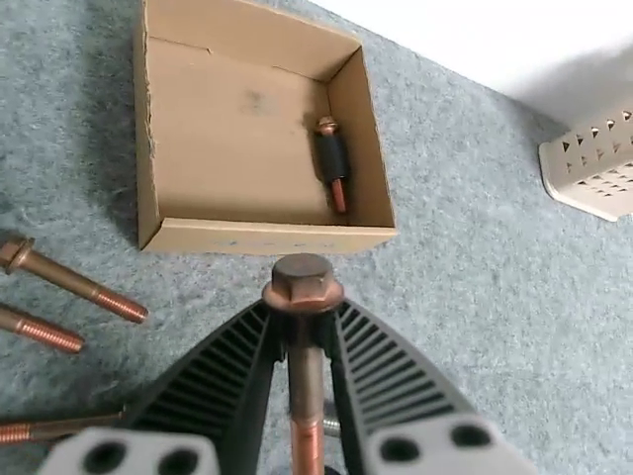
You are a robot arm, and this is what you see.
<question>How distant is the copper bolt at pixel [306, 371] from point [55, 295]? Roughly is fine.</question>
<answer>A straight line from point [55, 295] to the copper bolt at pixel [306, 371] would be 7in long.</answer>
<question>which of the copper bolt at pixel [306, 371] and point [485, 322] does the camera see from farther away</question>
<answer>For the copper bolt at pixel [306, 371] versus point [485, 322], the deeper object is point [485, 322].</answer>
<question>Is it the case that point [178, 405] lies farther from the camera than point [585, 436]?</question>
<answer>no</answer>
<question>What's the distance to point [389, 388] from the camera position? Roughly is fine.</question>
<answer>Along the camera's viewing axis, point [389, 388] is 4in out.</answer>
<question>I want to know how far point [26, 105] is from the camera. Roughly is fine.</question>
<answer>The distance between the lens and point [26, 105] is 10in.</answer>
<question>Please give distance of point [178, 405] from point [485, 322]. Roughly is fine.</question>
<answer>Between point [178, 405] and point [485, 322], the distance is 14in.</answer>
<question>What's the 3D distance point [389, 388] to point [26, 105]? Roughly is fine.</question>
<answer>The segment joining point [389, 388] and point [26, 105] has a length of 10in.</answer>
